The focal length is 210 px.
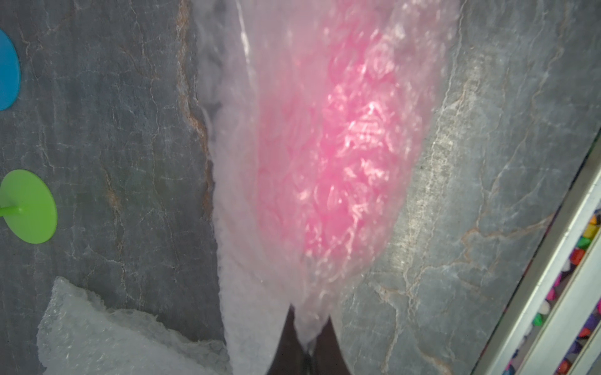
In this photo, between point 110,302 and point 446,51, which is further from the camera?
point 110,302

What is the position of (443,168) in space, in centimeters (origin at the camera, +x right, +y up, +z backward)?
(9.8, 1.1, -14.7)

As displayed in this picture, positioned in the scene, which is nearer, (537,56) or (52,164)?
(537,56)

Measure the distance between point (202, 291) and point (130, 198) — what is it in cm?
10.6

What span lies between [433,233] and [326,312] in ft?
0.380

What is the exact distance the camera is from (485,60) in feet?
0.438

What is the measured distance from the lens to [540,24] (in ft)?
0.415

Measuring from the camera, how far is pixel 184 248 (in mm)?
194

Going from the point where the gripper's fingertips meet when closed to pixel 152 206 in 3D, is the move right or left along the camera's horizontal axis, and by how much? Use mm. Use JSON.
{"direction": "left", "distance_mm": 138}

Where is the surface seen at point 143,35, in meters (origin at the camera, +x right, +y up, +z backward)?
(-0.129, 0.114, -0.170)

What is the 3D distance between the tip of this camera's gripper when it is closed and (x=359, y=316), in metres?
0.105

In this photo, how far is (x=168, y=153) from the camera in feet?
0.598

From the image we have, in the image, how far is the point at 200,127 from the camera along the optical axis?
174 millimetres

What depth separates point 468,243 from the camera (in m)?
0.151

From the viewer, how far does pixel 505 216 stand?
14.5 centimetres

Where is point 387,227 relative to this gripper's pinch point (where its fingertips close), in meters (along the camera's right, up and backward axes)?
(0.063, 0.021, -0.061)

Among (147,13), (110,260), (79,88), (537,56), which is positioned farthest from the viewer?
(110,260)

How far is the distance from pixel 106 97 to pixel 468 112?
287 millimetres

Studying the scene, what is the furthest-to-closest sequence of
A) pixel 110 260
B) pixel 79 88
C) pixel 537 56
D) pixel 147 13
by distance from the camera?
pixel 110 260 → pixel 79 88 → pixel 147 13 → pixel 537 56

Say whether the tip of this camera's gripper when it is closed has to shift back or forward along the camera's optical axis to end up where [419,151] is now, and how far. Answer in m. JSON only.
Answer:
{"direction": "forward", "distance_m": 0.050}

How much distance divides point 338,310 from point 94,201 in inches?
9.77

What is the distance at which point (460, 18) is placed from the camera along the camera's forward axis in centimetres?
13.2

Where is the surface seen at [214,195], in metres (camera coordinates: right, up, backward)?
(-0.074, -0.008, -0.178)

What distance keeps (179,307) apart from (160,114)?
170 millimetres

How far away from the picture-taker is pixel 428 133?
0.144 m

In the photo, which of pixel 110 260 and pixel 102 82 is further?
pixel 110 260

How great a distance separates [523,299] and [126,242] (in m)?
0.337
